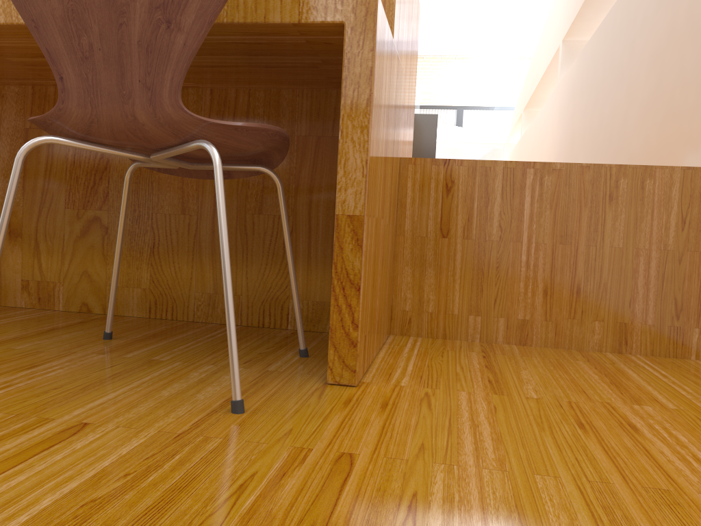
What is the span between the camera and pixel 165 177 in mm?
1464

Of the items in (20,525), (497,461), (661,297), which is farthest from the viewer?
(661,297)

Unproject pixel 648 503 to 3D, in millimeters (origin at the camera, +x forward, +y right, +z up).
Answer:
(582, 286, -231)

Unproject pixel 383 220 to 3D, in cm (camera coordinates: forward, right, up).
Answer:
(116, 6, 8)

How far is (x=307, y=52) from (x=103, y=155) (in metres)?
0.67

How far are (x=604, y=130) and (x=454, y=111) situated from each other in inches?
243

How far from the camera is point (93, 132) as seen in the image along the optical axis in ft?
2.86

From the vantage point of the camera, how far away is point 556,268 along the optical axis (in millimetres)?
1359

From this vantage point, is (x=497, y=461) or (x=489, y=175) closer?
(x=497, y=461)

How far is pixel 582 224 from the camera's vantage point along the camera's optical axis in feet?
4.41

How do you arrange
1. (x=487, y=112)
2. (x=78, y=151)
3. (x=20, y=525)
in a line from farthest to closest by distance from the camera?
1. (x=487, y=112)
2. (x=78, y=151)
3. (x=20, y=525)

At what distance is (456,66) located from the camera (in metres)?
8.42

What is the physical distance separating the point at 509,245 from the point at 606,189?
0.78 ft

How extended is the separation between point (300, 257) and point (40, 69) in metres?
0.70

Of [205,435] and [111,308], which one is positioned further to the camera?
[111,308]

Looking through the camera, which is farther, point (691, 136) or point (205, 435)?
point (691, 136)

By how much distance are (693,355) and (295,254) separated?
35.7 inches

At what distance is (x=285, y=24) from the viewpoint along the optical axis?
37.1 inches

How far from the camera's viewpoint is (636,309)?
133cm

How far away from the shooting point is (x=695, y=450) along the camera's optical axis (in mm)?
740

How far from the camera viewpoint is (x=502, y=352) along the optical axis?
4.24 ft

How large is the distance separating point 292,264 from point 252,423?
1.37ft

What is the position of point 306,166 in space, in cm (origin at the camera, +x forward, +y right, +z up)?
(140, -10, 22)
